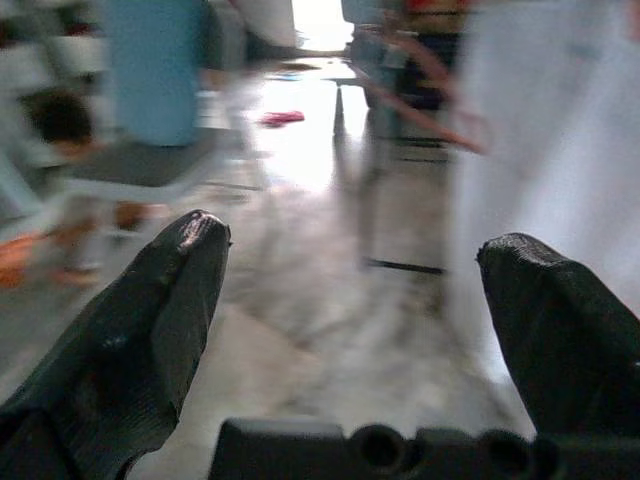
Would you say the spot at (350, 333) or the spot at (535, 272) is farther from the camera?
spot at (350, 333)
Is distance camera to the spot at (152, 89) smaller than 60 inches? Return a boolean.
True
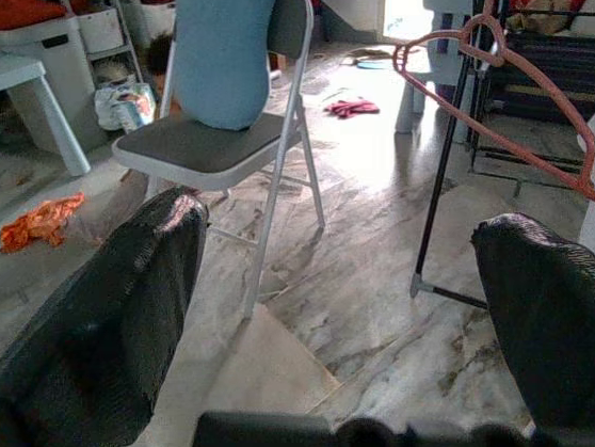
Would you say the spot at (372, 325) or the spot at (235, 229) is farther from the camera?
spot at (235, 229)
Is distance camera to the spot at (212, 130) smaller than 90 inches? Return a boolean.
True
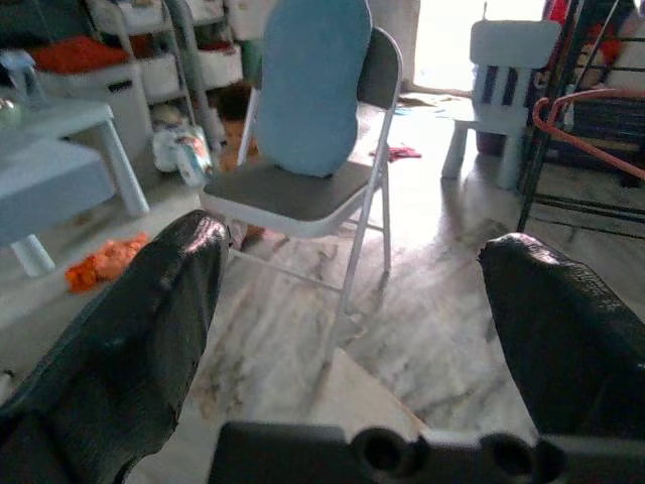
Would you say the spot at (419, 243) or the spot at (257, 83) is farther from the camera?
spot at (419, 243)
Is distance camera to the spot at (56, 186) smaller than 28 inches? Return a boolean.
True
